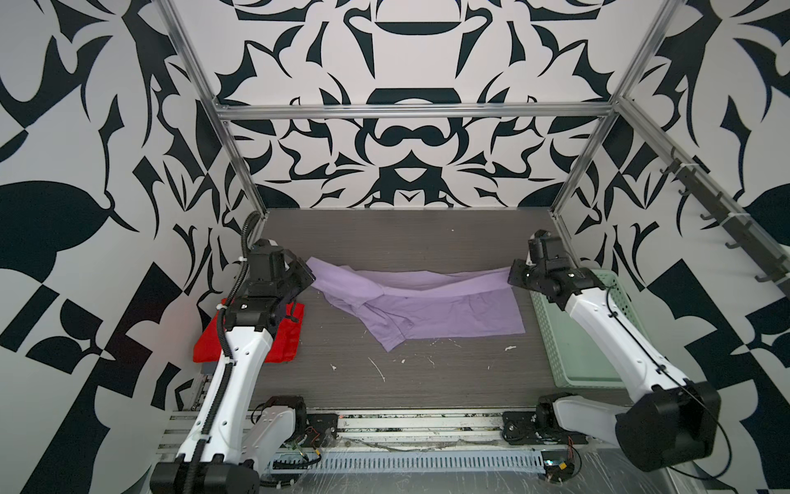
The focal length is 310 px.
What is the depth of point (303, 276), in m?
0.686
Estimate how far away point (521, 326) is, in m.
0.926
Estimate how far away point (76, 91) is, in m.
0.547
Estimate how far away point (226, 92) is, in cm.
93.2
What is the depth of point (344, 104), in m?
0.956
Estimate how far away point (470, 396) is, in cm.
80.7
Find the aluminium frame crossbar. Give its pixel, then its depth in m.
(417, 110), 0.914 m
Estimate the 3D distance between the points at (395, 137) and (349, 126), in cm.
15.4
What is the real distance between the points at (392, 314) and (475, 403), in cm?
32.3
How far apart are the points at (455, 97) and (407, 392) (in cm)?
85.6
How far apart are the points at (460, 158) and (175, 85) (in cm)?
86.3
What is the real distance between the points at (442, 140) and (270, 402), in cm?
89.2
